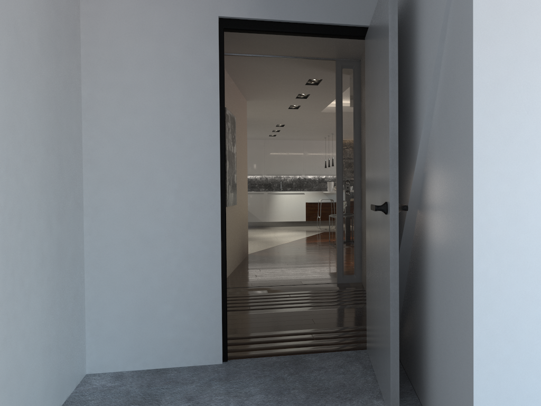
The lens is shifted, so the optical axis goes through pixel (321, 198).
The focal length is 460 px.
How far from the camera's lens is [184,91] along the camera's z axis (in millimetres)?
2751

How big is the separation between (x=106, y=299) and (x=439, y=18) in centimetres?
230

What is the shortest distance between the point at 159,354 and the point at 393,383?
144 cm

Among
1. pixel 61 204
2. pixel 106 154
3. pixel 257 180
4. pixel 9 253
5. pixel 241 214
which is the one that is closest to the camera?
pixel 9 253

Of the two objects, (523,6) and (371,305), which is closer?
(523,6)

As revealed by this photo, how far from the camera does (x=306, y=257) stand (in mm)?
7254

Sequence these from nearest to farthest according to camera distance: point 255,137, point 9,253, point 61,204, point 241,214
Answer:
1. point 9,253
2. point 61,204
3. point 241,214
4. point 255,137

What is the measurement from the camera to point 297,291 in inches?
189

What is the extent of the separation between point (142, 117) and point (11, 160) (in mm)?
990

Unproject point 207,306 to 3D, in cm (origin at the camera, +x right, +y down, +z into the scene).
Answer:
(-69, 65, 280)

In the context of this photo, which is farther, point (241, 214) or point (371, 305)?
point (241, 214)

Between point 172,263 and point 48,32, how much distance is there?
1352 mm

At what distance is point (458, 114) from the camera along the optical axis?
165cm

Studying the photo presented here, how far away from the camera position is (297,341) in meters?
3.22

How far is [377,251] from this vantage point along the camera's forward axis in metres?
2.50

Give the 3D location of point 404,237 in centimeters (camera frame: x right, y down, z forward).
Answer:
(43, 20, 243)

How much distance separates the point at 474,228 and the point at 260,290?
3.66 metres

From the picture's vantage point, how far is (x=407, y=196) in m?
2.32

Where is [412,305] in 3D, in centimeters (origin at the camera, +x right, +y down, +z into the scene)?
(48, 57, 248)

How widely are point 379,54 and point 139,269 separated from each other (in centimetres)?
181

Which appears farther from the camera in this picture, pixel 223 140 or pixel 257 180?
pixel 257 180

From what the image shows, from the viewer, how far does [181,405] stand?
2.28 meters

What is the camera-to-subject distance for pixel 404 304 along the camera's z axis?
2687 millimetres
